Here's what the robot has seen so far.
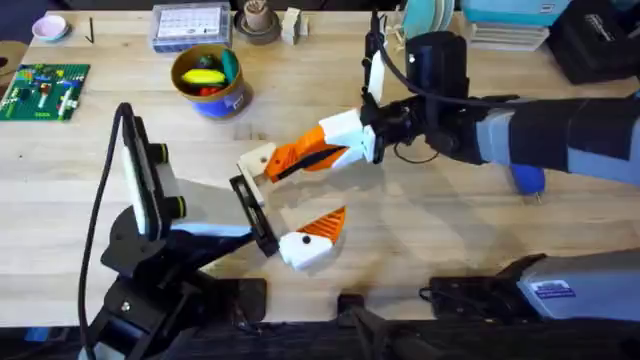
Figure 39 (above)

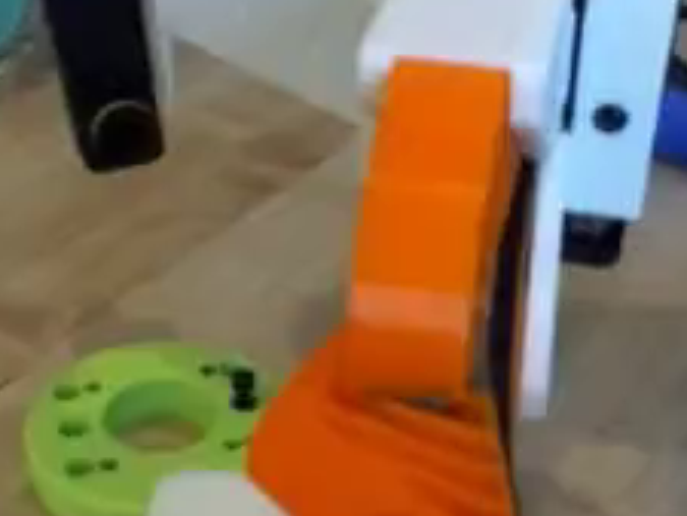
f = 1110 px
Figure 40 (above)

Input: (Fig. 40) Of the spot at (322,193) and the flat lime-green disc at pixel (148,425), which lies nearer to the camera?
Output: The flat lime-green disc at pixel (148,425)
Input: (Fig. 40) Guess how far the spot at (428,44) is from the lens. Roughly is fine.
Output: 18 cm
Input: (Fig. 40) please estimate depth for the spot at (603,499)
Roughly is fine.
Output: 40 cm
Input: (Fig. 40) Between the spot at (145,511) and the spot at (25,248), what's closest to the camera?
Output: The spot at (145,511)
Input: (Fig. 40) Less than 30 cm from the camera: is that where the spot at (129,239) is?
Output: No
